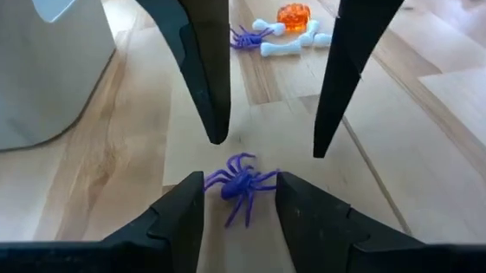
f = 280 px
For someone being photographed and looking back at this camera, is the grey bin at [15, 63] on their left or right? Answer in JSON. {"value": "right"}
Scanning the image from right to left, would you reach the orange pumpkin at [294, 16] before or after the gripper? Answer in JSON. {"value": "before"}
